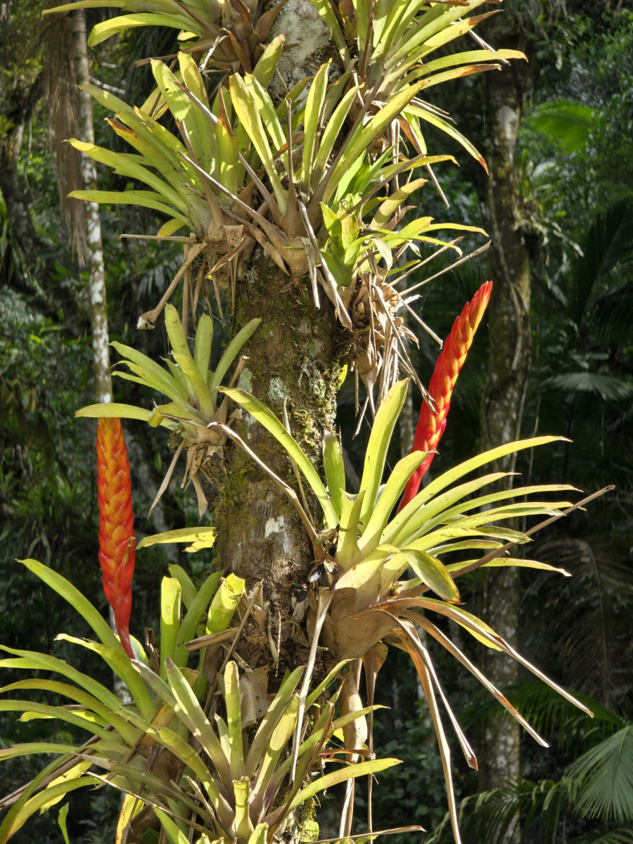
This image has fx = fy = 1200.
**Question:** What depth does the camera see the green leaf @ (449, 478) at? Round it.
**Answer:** 185 centimeters from the camera.

